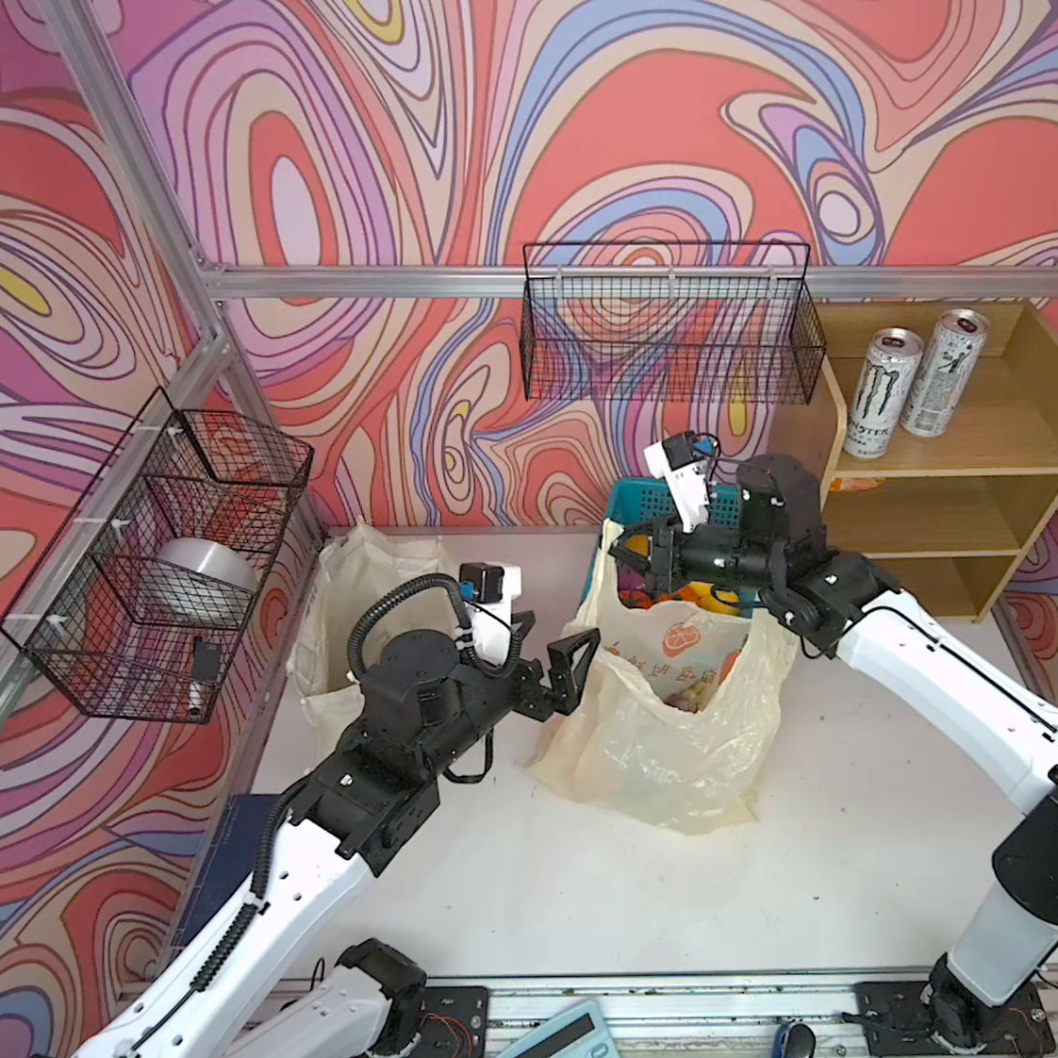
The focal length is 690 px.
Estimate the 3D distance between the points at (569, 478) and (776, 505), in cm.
68.2
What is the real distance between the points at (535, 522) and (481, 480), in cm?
12.9
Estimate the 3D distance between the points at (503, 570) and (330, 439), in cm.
69.1
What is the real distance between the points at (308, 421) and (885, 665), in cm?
95.9
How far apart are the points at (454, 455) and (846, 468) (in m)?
0.642
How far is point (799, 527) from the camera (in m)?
0.580
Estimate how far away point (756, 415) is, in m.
1.125
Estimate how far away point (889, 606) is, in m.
0.554
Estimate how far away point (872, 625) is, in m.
0.544
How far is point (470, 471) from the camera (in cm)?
118.8
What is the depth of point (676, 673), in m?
0.931
